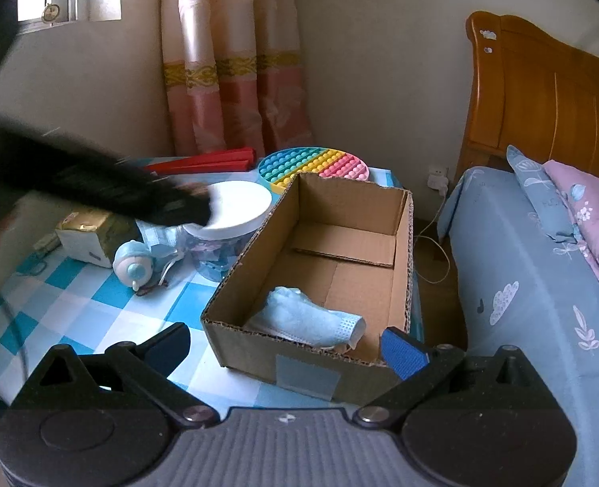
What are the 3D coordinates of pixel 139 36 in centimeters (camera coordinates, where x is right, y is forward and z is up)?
(-35.5, 48.3, 48.0)

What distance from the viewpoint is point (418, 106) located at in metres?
0.983

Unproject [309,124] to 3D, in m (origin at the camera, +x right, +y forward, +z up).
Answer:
(0.040, 1.089, 0.460)

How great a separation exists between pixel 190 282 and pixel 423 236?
3.443ft

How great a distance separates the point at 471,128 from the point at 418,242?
52.0 centimetres

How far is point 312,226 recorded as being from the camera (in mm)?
361

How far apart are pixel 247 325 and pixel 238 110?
1.944 ft

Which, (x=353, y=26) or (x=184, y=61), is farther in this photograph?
(x=353, y=26)

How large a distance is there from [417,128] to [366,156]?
9.49 inches

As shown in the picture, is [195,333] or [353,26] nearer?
[195,333]

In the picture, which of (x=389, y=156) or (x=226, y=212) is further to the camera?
(x=389, y=156)

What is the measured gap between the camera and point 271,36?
0.676 meters

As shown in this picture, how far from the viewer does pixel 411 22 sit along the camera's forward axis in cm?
79.2

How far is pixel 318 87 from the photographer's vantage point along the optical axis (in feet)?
3.361

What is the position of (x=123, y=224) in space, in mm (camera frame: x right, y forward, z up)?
(-217, 324, 26)

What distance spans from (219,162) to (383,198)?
0.321 meters

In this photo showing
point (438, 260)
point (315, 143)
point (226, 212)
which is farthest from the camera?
point (315, 143)

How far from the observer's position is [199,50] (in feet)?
1.631

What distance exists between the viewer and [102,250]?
29.0cm

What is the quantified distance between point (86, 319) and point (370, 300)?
0.960 feet

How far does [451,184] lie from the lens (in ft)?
3.678

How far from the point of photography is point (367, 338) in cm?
23.7

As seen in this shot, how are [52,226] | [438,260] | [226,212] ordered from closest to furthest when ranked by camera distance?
[226,212], [52,226], [438,260]
